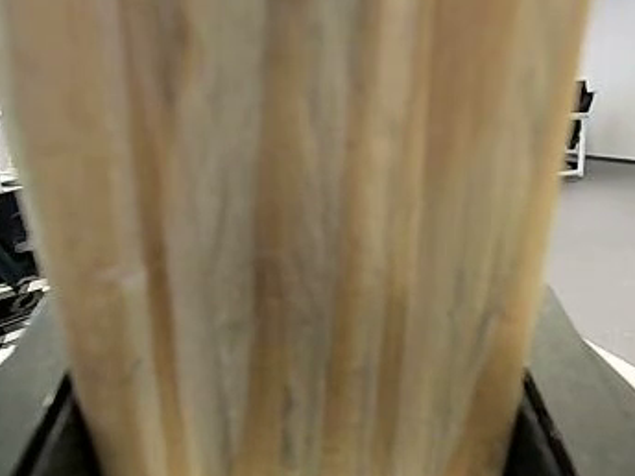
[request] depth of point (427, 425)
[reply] 61 millimeters
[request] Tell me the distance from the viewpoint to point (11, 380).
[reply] 63 millimeters
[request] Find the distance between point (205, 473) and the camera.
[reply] 63 millimeters
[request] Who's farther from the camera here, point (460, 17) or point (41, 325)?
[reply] Point (41, 325)
